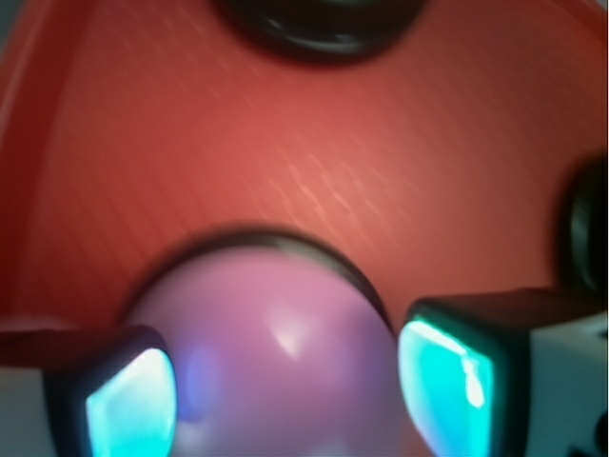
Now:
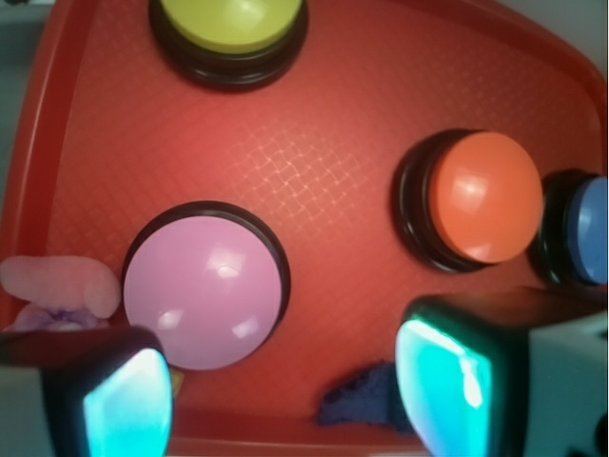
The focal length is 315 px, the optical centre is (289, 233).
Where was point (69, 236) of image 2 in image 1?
[51, 281]
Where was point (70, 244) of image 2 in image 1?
[52, 294]
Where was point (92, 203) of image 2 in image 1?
[91, 228]
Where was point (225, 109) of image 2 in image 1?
[308, 90]
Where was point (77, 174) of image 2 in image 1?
[70, 181]
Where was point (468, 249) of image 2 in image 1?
out of view
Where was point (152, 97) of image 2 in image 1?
[196, 67]
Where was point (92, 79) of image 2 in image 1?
[106, 36]
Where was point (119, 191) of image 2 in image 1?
[135, 212]
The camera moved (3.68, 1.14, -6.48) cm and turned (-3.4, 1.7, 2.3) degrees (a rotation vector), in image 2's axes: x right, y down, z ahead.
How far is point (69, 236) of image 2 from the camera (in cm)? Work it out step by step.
Match in image 1: (51, 281)
Lens distortion: too large to triangulate
Depth by eye: about 16.0 cm
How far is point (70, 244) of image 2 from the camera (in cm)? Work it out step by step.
Match in image 1: (52, 294)
Lens distortion: too large to triangulate
Depth by eye: about 16.0 cm
